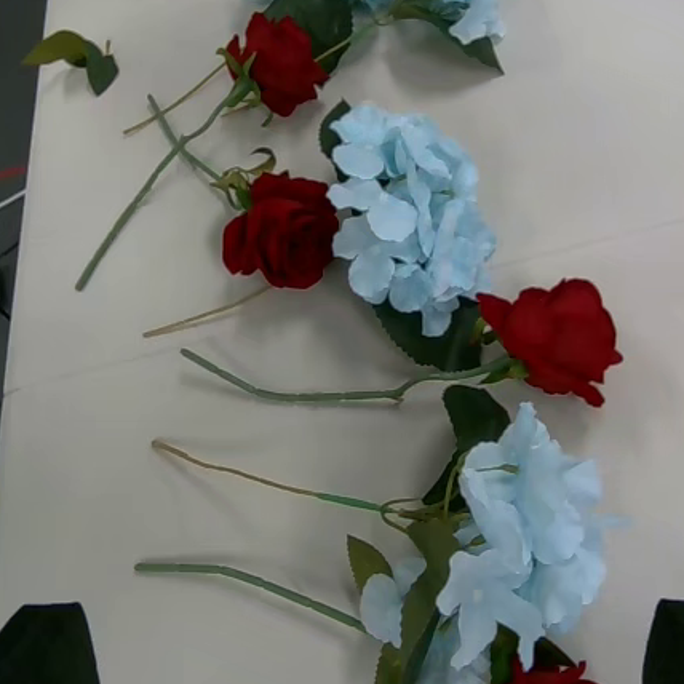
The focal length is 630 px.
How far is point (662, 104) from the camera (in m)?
0.520
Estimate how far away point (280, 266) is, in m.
0.451
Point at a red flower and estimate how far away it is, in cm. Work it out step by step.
Pixel: (569, 334)
Edges: (510, 356), (615, 336)
Apparent size = √((615 - 510)² + (356 - 336)²) = 107 px
Actual size ≈ 6.5 cm
Distance = focal length × actual size / apparent size = 630 × 6.5 / 107 = 38.3 cm
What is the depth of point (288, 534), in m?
0.412
